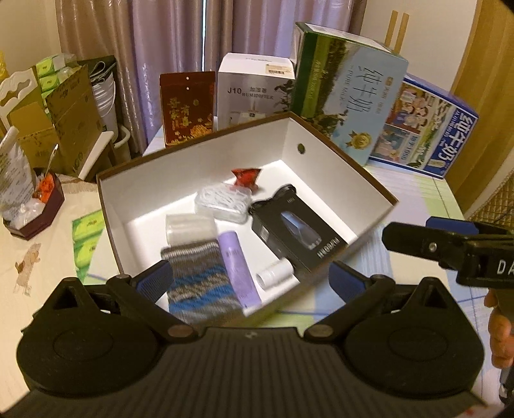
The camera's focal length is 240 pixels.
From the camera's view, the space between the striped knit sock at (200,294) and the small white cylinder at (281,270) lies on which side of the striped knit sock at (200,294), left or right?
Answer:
right
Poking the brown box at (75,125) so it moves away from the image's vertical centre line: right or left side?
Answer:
right
